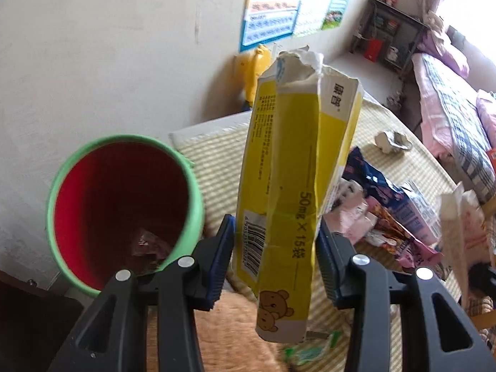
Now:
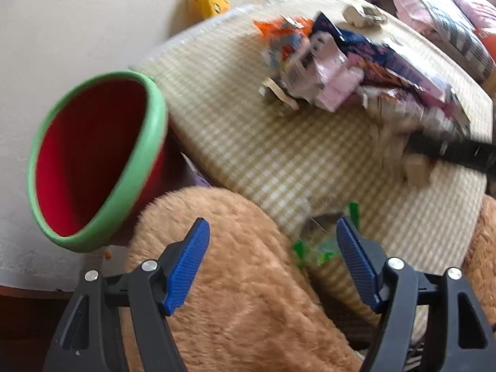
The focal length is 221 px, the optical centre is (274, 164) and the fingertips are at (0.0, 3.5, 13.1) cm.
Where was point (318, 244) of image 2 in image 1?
[303, 349]
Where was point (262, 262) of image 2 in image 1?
[265, 359]
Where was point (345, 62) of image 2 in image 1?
[365, 209]
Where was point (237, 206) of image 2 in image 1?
[252, 315]
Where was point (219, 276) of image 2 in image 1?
[237, 366]
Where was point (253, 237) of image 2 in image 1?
[261, 341]
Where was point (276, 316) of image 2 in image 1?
out of view
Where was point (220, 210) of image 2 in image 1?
[241, 319]
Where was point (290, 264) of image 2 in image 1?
[280, 361]
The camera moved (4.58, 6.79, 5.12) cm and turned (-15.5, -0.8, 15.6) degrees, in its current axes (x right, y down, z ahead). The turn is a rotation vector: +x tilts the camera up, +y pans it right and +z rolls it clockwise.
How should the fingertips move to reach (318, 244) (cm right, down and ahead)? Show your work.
Same point in image 1: (303, 349)
Lens distortion: too large to triangulate
Depth by eye ≈ 18.3 cm
Right of the camera ≈ 4.0 cm
Down from the camera ≈ 7.1 cm
From the fingertips = (right, down, depth) − fingertips = (4.0, 7.1, 18.3) − (0.0, 3.5, 13.1) = (4.0, 3.6, 5.2) cm
Is that point where the fingertips would close? no
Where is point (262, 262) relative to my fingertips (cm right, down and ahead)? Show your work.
Same point in image 1: (265, 359)
Lens distortion: too large to triangulate
Depth by eye ≈ 13.9 cm
Right of the camera ≈ -0.8 cm
Down from the camera ≈ 6.6 cm
From the fingertips = (right, down, depth) − fingertips = (-0.8, 6.6, 13.9) − (0.0, 3.5, 13.1) = (-0.8, 3.1, 0.8) cm
Is that point where the fingertips would close? no
